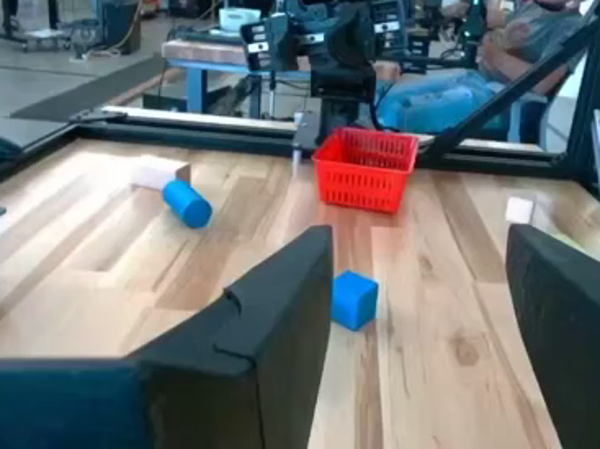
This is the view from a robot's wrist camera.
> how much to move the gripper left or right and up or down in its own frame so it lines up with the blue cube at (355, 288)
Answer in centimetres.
The gripper should go 2.9 centimetres to the left and 17.3 centimetres down.
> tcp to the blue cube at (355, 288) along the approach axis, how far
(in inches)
About 9.8 inches along the axis.
